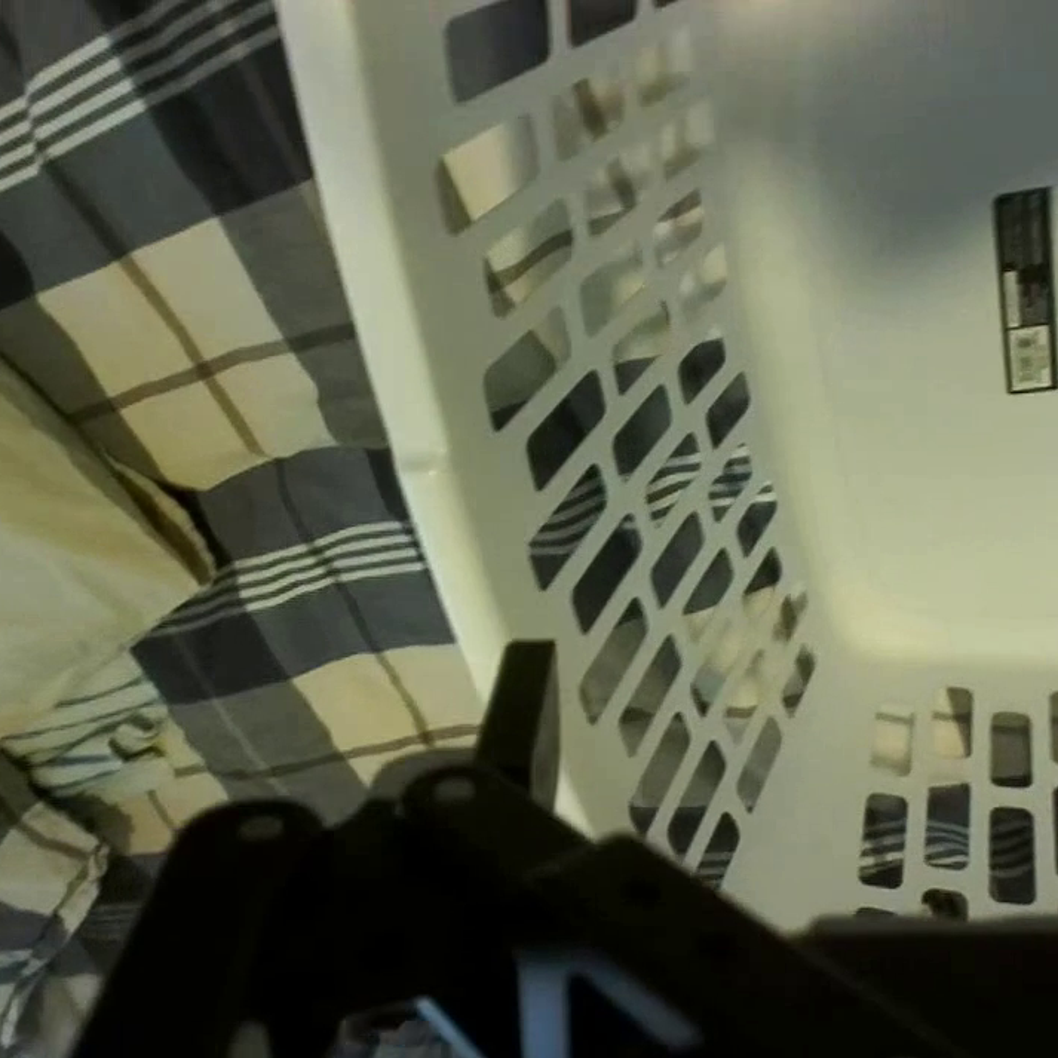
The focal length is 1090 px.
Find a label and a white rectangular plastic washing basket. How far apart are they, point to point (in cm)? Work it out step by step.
Label: pixel (1021, 209), depth: about 48.8 cm
White rectangular plastic washing basket: pixel (975, 339), depth: about 52.6 cm
Offset in the image plane: about 5.2 cm
Depth offset = 52.6 - 48.8 = 3.8 cm
Total distance = sqrt(offset in the image plane^2 + depth offset^2) = sqrt(5.2^2 + 3.8^2) = 6.4 cm
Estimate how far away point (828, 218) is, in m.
0.51
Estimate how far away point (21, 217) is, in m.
0.62
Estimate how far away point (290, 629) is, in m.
0.77
